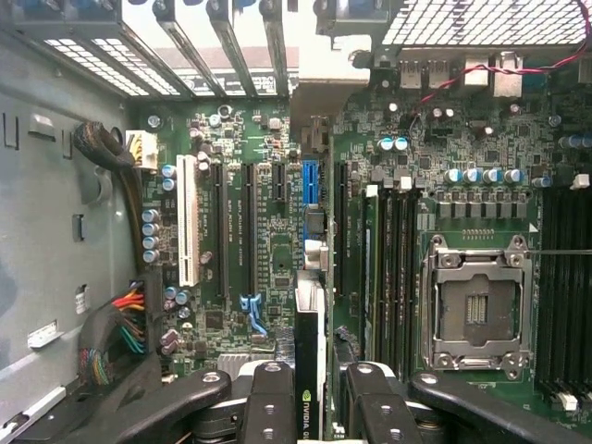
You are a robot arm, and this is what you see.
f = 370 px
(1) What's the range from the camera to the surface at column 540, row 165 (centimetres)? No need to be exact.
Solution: The surface at column 540, row 165 sits 24 cm from the camera.
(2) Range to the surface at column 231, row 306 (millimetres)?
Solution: From the lens, the surface at column 231, row 306 is about 253 mm away.
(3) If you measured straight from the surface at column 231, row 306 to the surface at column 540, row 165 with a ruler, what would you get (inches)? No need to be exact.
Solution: The vector from the surface at column 231, row 306 to the surface at column 540, row 165 has a length of 9 in.
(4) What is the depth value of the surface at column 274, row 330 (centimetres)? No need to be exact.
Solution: In camera coordinates, the surface at column 274, row 330 has a depth of 25 cm.
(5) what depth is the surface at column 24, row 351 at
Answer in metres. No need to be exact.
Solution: The range from the camera to the surface at column 24, row 351 is 0.15 m.
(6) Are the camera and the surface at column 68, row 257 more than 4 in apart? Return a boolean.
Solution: True
